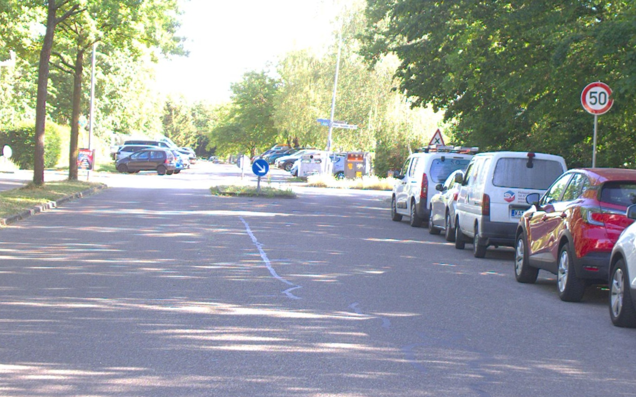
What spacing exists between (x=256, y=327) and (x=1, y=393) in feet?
13.8

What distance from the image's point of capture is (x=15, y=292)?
16.6 metres

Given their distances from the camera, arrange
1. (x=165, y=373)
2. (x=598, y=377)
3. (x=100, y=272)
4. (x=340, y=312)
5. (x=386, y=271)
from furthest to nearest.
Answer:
1. (x=386, y=271)
2. (x=100, y=272)
3. (x=340, y=312)
4. (x=598, y=377)
5. (x=165, y=373)

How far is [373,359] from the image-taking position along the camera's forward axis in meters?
12.0

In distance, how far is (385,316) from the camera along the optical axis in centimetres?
1528

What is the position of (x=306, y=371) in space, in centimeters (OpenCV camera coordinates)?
(-8, 121, 1121)

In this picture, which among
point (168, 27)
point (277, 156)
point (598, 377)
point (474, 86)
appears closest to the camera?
point (598, 377)

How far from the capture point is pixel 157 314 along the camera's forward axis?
1492cm

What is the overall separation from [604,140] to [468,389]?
927 inches

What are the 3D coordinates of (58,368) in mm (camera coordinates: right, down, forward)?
(-1820, 1187, 11205)

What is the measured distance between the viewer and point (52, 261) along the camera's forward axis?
2112 cm

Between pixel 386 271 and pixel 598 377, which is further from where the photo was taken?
pixel 386 271

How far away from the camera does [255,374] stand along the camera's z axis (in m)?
11.0

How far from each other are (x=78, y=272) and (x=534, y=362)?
337 inches

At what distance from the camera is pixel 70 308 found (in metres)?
15.2

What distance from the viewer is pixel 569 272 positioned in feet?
62.1

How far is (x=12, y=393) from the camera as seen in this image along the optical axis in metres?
9.94

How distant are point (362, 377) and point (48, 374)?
2.14 m

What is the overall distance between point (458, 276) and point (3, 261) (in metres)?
6.01

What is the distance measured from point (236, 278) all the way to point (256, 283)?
80cm

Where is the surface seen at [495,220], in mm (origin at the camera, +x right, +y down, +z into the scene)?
(2882, 358, 26021)

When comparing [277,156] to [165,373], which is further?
[277,156]

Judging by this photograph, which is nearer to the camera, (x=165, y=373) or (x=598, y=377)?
(x=165, y=373)
